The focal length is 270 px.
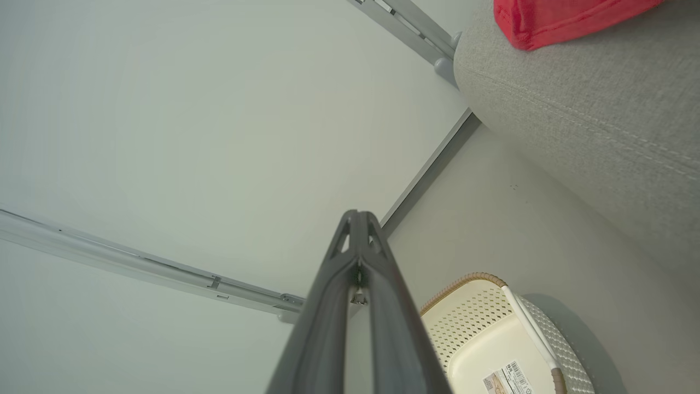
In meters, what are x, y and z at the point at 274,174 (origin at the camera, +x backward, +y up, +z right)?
(-0.798, 0.065, -0.222)

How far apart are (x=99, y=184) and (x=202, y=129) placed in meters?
0.360

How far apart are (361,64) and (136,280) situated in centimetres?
87.1

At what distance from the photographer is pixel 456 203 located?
753 mm

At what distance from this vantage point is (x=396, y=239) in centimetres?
93.8

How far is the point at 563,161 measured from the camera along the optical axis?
246 mm

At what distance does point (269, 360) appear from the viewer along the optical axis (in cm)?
81.8

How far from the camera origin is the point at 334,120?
73.4 cm

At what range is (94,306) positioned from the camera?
2.339ft

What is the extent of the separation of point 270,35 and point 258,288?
839 mm

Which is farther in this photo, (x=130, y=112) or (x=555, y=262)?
(x=130, y=112)

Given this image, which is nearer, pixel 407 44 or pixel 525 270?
pixel 525 270

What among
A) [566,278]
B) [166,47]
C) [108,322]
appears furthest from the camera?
[108,322]

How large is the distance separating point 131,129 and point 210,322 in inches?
23.04

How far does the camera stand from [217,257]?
0.935 metres

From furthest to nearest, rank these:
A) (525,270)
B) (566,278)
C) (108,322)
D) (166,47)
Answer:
(108,322) → (166,47) → (525,270) → (566,278)

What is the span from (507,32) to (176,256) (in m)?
1.062

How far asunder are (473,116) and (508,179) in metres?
0.265

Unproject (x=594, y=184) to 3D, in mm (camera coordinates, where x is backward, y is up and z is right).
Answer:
(-219, 11, 206)

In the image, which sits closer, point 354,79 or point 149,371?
point 354,79

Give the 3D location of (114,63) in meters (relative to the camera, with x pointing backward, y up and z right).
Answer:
(-0.606, 0.313, -0.552)

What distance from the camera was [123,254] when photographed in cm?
84.3

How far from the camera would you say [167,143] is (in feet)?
2.353
